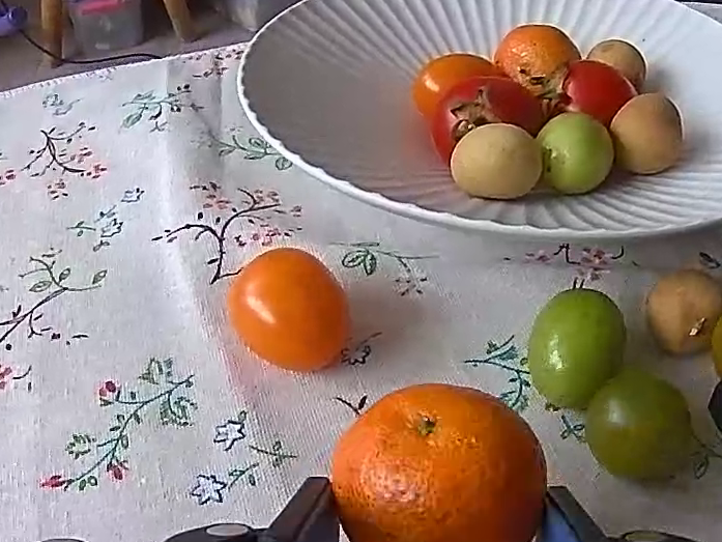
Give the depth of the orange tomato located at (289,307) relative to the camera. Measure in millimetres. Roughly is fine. 202
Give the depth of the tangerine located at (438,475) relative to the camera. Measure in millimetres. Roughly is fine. 129
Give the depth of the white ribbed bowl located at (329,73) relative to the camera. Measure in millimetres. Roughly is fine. 282
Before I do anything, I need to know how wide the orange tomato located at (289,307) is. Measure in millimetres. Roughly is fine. 35
